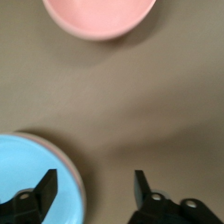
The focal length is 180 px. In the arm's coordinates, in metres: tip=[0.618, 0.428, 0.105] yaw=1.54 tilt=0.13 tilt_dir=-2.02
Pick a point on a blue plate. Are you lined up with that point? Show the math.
Blue plate: pixel (5, 177)
Going straight down, the gripper lands at: (109, 148)
Error right in the picture ≈ -0.160 m
Error up in the picture ≈ -0.045 m
Picture right, in the arm's axes = (cos(yaw), sin(yaw)) = (cos(1.54), sin(1.54)) = (0.031, 1.000)
Picture up, in the arm's axes = (-sin(yaw), cos(yaw)) = (-1.000, 0.031)
Move = error right × picture right + error up × picture up = -0.160 × (0.031, 1.000) + (-0.045) × (-1.000, 0.031) = (0.040, -0.161) m
Target = tip + move = (0.618, 0.428) + (0.040, -0.161) = (0.658, 0.267) m
Length of the move = √(0.040² + (-0.161)²) = 0.166 m
Lined up (within 0.02 m)? 0.166 ≥ 0.02, so no
